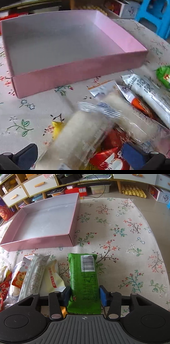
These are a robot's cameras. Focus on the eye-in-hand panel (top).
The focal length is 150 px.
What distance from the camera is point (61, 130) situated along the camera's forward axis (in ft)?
0.484

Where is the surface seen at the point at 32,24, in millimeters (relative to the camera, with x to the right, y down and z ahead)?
(-114, -138, 310)

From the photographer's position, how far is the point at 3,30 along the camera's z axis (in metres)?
0.274

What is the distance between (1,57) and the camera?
0.256m

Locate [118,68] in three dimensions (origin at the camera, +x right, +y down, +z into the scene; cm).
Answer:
(5.8, -3.0, 26.4)

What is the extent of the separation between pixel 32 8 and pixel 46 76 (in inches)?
35.79

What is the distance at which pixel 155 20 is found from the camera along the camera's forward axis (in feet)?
3.796

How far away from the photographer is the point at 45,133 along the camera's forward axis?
17.4 cm

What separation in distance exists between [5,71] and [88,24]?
0.252 metres

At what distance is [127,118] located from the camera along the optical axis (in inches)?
6.77

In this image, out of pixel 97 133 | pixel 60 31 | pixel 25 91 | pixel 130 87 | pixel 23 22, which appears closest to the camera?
pixel 97 133

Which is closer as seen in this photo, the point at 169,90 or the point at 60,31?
the point at 169,90

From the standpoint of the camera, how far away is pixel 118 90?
21.8 cm

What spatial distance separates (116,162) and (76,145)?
0.148 feet

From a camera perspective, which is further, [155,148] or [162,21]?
[162,21]

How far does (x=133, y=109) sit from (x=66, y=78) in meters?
0.103

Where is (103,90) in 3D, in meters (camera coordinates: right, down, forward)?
(0.027, 0.008, 0.226)

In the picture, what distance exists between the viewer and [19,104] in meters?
0.194

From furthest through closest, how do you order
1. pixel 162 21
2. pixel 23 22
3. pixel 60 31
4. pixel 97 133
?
pixel 162 21, pixel 60 31, pixel 23 22, pixel 97 133

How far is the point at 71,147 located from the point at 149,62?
270mm

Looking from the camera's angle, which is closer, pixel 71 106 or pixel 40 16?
pixel 71 106

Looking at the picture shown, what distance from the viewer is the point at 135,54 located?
26.1cm

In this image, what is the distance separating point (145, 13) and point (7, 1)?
1.099 meters
